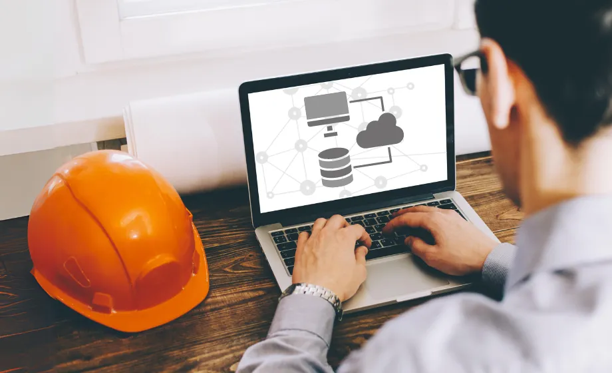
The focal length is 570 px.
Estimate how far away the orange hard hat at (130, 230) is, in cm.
84.8
